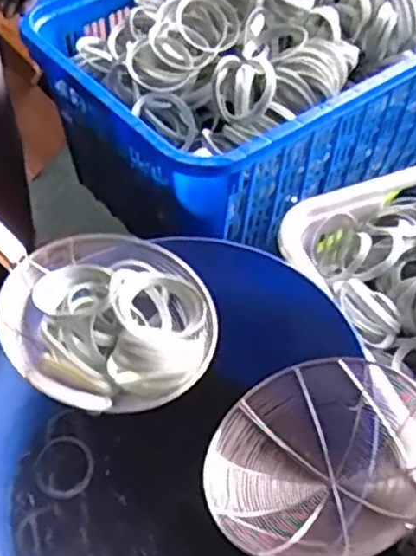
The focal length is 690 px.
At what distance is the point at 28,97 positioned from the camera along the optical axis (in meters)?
1.975

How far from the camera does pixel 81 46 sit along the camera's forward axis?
134.3cm

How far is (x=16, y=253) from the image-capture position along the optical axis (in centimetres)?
95.6

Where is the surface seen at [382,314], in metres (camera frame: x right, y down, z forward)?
(0.264, 0.057, 1.060)

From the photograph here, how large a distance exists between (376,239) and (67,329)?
57.8 centimetres

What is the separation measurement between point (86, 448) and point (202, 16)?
81.9 cm

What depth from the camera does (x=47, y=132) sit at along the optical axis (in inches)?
80.38

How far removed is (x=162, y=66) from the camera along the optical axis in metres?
1.213

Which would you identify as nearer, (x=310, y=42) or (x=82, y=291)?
(x=82, y=291)

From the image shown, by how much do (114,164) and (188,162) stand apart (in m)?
0.329

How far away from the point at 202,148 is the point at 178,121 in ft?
0.290

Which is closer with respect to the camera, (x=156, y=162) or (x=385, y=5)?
(x=156, y=162)

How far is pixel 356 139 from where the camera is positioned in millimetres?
1303

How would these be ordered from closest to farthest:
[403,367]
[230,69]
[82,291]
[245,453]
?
1. [245,453]
2. [82,291]
3. [403,367]
4. [230,69]

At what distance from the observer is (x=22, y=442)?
4.029 feet

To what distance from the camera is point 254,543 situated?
79.6cm

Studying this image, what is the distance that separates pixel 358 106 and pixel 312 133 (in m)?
0.106

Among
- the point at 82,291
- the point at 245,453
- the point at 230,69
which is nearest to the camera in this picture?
the point at 245,453

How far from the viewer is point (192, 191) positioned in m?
1.136

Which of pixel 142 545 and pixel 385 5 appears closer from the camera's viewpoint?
pixel 142 545

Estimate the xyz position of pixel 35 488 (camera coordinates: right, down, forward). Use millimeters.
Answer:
(-314, 382, 1208)

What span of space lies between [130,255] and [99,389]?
23.5 cm

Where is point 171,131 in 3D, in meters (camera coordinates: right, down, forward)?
(-0.065, -0.254, 1.220)
